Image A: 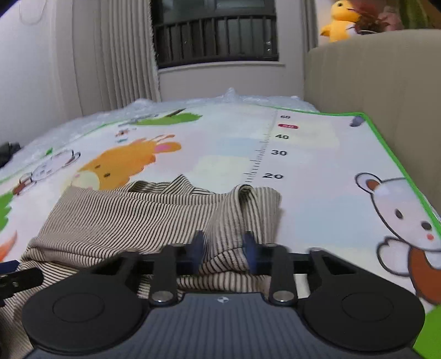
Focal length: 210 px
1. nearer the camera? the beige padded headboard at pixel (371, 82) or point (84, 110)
the beige padded headboard at pixel (371, 82)
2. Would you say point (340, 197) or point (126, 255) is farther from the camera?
point (340, 197)
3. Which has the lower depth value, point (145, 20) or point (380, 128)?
point (380, 128)
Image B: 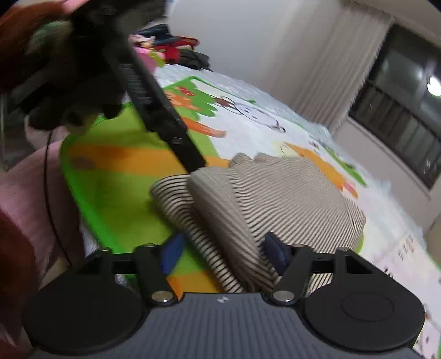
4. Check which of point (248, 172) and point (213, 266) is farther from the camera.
point (248, 172)
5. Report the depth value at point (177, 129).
135 mm
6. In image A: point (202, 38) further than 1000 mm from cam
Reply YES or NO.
YES
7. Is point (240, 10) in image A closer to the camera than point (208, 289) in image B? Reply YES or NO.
NO
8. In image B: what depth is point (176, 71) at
780 mm
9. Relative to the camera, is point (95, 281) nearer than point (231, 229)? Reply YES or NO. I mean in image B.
YES
